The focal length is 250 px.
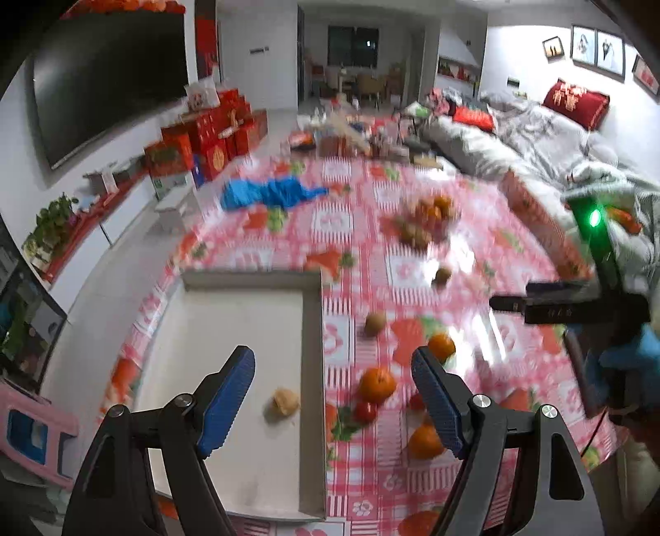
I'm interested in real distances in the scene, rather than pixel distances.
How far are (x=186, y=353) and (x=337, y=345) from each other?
0.194 metres

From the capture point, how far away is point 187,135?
4.449 feet

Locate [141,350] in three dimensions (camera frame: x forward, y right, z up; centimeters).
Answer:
(26.1, -25.4, -9.1)

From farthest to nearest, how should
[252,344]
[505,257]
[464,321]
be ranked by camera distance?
[505,257]
[464,321]
[252,344]

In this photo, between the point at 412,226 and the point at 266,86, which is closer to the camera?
the point at 412,226

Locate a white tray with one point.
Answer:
(313,371)

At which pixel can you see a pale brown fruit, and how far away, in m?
[285,402], 0.225 m

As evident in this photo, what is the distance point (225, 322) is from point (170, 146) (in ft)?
5.699

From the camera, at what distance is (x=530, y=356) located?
0.281m

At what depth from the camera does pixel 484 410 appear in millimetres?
64

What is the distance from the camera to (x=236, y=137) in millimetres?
2008

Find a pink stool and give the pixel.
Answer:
(29,437)

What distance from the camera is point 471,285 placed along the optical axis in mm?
371

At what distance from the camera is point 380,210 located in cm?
50.2

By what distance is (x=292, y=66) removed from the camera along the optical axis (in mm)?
3140

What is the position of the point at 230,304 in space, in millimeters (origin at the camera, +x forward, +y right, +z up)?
(330, -140, -30)

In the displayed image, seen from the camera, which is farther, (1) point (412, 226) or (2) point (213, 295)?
(1) point (412, 226)

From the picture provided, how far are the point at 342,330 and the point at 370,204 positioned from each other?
1.014ft

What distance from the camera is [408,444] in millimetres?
219

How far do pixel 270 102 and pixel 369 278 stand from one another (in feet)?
15.100
